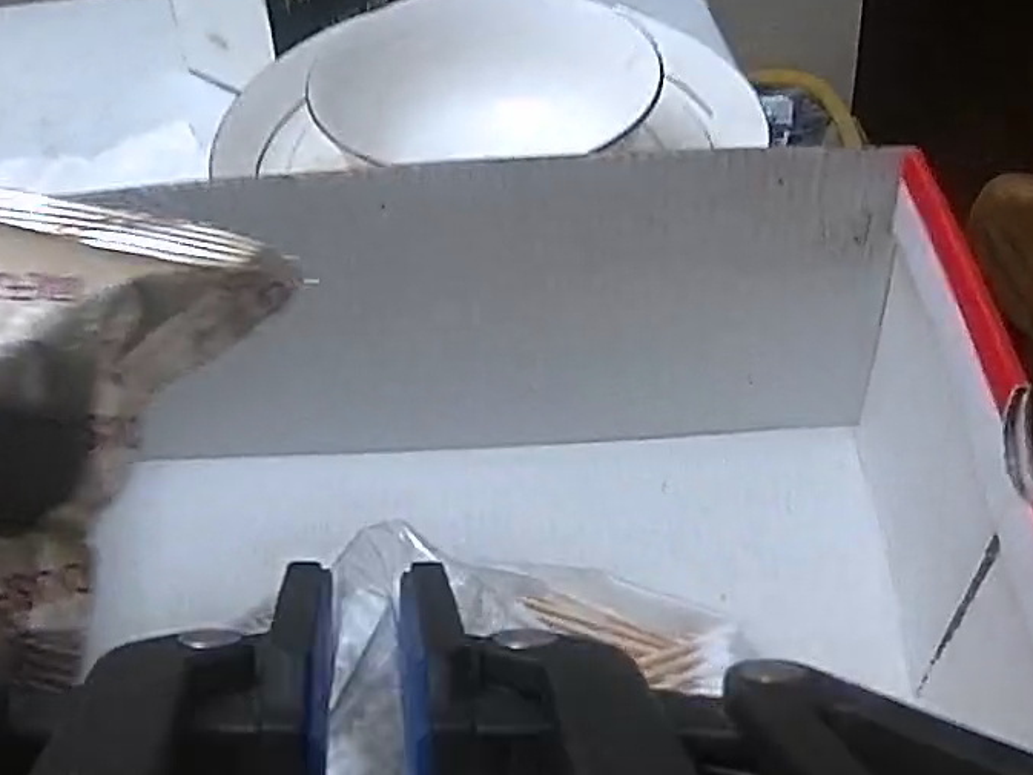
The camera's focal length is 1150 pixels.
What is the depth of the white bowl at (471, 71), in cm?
38.1
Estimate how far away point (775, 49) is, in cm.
131.4
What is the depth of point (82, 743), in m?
0.077
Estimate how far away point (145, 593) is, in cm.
33.7
